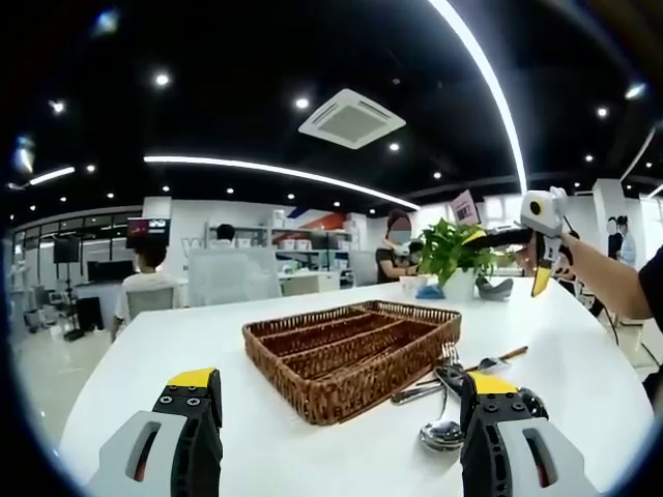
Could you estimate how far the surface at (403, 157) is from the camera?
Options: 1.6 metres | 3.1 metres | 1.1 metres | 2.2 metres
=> 3.1 metres
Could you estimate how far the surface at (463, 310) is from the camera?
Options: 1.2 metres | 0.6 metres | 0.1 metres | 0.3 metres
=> 0.6 metres
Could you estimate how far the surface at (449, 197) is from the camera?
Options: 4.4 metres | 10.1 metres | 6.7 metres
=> 4.4 metres
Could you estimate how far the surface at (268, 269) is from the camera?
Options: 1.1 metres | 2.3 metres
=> 1.1 metres
